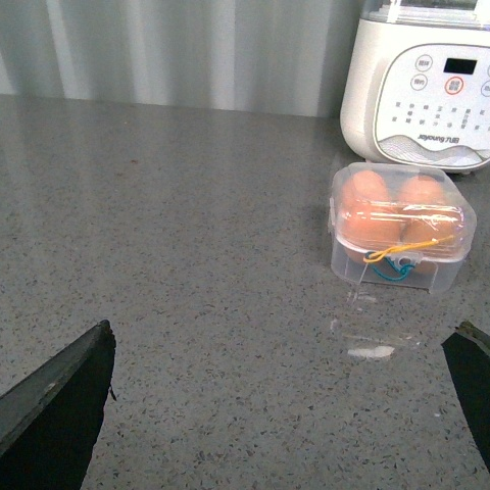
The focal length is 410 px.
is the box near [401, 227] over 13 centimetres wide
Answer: No.
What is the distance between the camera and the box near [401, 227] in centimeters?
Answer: 29.6
